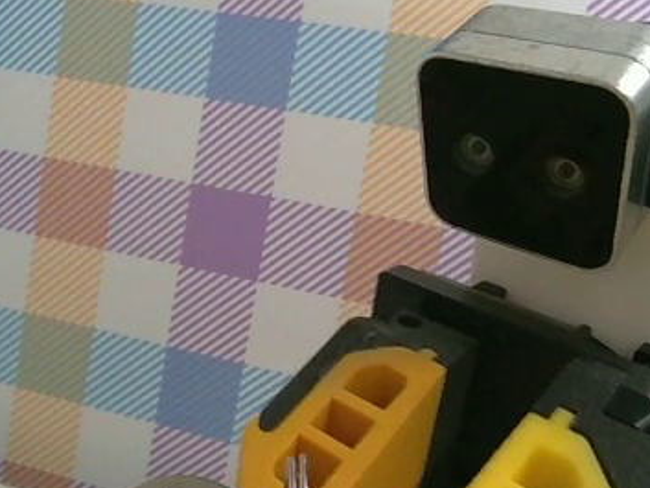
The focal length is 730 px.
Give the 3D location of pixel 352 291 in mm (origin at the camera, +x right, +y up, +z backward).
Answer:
(27, -48, -726)

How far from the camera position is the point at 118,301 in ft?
2.547

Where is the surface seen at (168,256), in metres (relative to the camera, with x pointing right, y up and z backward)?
(-0.166, -0.014, -0.763)

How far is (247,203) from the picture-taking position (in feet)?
2.441

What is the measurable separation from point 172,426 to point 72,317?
0.537 feet

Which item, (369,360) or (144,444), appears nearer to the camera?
(369,360)

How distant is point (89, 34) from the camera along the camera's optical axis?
0.769m

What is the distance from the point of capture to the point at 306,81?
726mm

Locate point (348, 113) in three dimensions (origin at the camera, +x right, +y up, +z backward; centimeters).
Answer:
(2.3, 12.8, -71.9)

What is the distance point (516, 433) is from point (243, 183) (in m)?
0.631

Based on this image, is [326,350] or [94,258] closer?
[326,350]

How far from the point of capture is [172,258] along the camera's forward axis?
2.500 ft

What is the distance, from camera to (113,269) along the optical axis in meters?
0.776

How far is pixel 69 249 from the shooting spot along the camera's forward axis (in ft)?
2.576

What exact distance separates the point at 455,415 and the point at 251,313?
0.594 metres

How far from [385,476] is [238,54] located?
653 mm

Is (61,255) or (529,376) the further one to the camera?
(61,255)

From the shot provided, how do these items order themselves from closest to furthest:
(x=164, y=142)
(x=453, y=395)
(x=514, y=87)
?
(x=514, y=87) < (x=453, y=395) < (x=164, y=142)

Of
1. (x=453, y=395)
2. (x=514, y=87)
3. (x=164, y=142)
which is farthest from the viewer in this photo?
(x=164, y=142)

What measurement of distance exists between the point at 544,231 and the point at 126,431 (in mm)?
712

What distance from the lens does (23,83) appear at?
0.787 m

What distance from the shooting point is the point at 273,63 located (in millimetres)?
732
